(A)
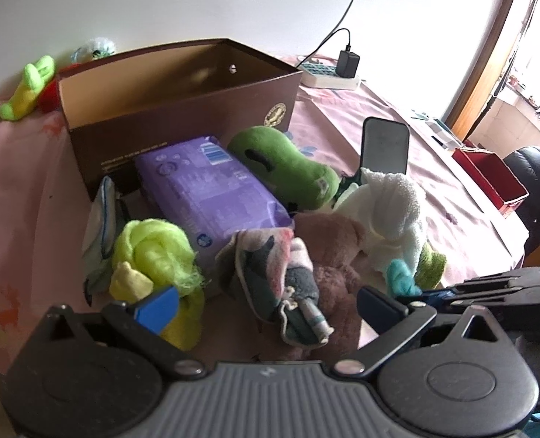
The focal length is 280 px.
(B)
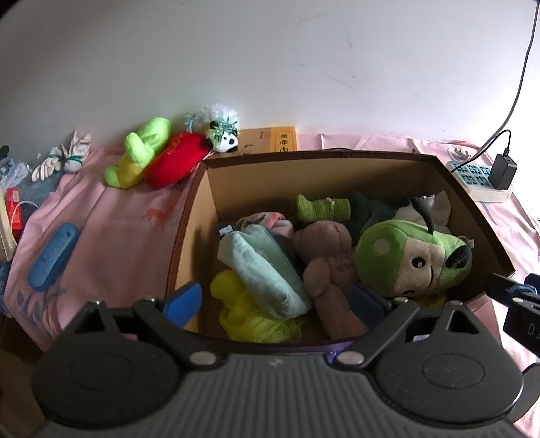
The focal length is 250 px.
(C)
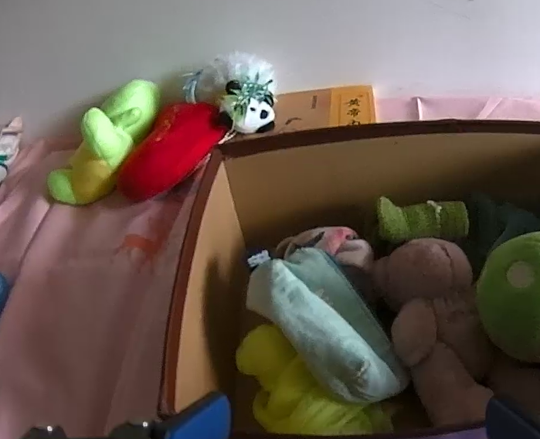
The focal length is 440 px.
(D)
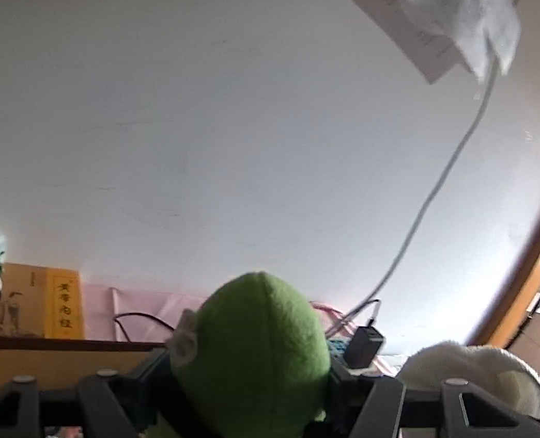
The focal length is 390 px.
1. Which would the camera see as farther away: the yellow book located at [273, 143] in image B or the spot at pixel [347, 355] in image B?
the yellow book located at [273, 143] in image B
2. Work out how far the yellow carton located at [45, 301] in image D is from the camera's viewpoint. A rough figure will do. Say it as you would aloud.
four hundred forty-one millimetres
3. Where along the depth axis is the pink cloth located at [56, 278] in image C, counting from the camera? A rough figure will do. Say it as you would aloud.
four hundred fourteen millimetres
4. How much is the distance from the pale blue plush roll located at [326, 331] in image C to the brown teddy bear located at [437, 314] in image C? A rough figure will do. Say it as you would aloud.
seventy-nine millimetres
